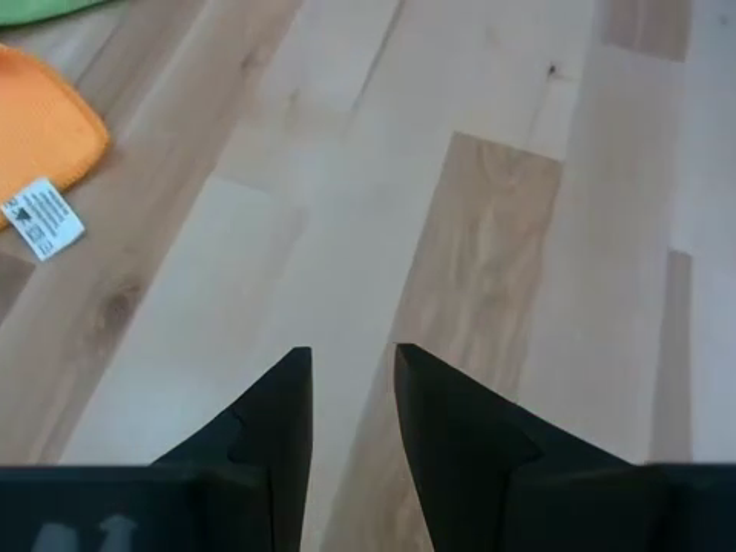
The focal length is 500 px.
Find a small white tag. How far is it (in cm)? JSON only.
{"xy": [42, 218], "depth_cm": 18.9}
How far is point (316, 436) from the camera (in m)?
0.161
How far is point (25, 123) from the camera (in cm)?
20.6
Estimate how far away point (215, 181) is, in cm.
19.9
